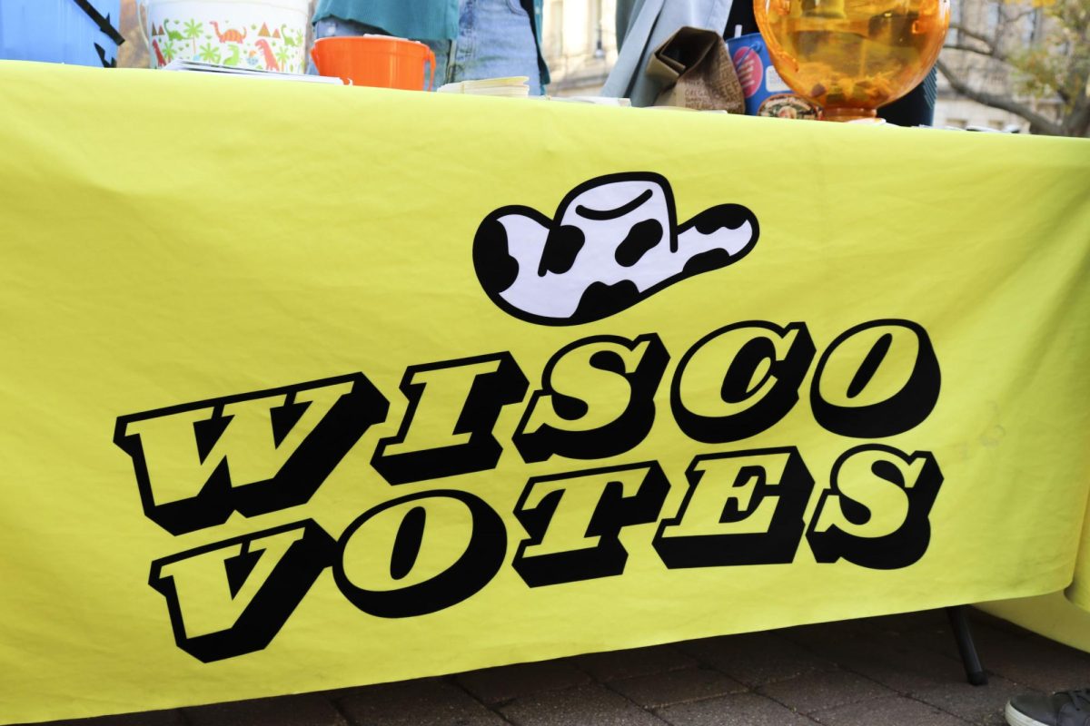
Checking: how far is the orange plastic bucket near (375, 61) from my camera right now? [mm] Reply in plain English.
Measured from the camera, the orange plastic bucket near (375, 61) is 2270 mm away.

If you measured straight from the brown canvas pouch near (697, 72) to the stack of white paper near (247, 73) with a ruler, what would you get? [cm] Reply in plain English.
From the brown canvas pouch near (697, 72) to the stack of white paper near (247, 73) it is 83.5 cm.

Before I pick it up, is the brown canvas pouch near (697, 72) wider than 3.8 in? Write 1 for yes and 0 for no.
1

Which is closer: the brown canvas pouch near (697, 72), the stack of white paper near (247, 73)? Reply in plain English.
Of the brown canvas pouch near (697, 72) and the stack of white paper near (247, 73), the one in front from the camera's view is the stack of white paper.

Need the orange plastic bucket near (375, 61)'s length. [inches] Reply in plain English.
The longest measurement of the orange plastic bucket near (375, 61) is around 6.7 in.

